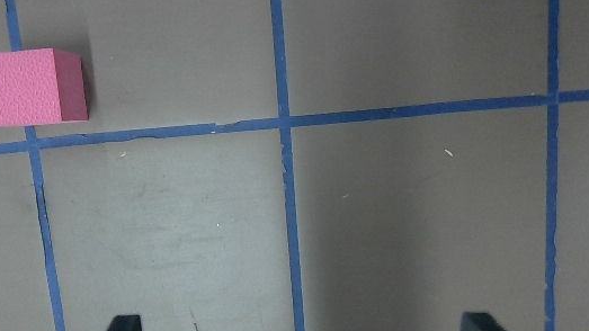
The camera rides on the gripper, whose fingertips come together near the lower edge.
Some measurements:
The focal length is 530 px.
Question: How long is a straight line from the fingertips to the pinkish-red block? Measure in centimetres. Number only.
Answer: 36.3

